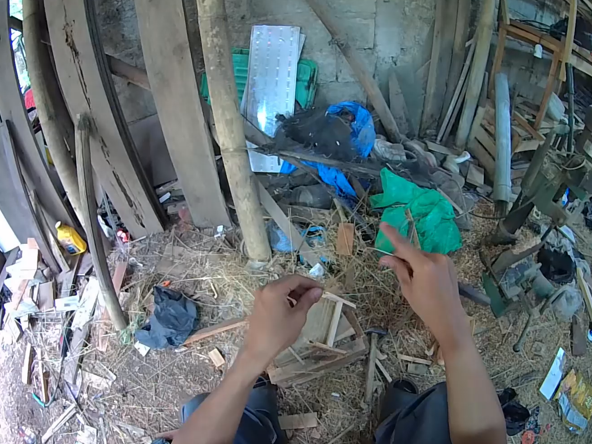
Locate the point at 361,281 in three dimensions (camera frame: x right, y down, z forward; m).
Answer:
(0.215, 0.197, 0.887)

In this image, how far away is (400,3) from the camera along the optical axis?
3.164 feet

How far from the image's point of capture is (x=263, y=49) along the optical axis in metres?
1.046

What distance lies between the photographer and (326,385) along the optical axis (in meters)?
0.720

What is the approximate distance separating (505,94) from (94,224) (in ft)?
6.205

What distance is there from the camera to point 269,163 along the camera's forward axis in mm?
1183

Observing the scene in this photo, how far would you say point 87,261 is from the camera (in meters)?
1.010

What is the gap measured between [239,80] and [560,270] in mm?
1675

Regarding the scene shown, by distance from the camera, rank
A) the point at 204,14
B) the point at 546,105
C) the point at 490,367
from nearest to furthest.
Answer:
the point at 204,14 < the point at 490,367 < the point at 546,105

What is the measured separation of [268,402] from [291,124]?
0.956 meters

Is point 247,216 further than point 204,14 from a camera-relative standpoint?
Yes

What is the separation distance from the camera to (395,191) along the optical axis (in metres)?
0.924

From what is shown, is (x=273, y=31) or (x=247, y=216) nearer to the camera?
(x=247, y=216)

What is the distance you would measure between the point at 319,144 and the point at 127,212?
86.3 cm

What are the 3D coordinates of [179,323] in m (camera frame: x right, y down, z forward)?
(-0.389, 0.338, 0.825)

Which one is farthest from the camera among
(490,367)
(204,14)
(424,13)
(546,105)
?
(424,13)

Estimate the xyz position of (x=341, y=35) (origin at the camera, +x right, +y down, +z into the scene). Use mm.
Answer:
(182, -771, 948)

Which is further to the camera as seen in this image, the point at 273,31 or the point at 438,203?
the point at 273,31

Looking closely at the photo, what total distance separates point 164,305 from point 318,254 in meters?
0.572

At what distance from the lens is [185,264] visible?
1036 millimetres

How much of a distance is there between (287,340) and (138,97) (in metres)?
1.346

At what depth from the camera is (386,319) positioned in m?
0.827

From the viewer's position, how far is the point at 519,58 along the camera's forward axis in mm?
1216
